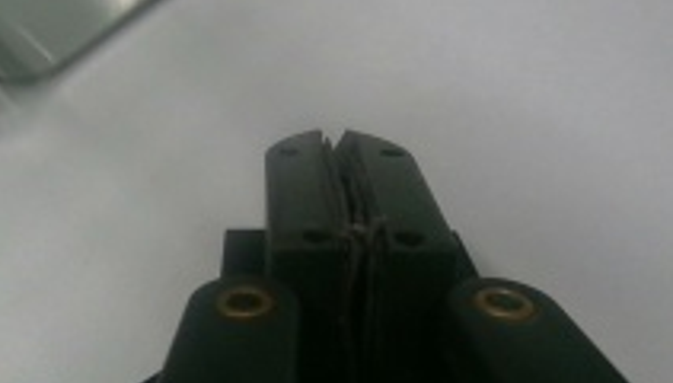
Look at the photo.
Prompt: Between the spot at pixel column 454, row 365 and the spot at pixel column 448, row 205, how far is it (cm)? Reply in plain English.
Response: About 6.6 centimetres, straight-line.

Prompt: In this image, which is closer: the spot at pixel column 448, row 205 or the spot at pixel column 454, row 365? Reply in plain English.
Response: It looks like the spot at pixel column 454, row 365 is nearer.

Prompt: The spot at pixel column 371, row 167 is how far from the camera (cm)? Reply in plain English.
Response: It's 9.5 centimetres away.

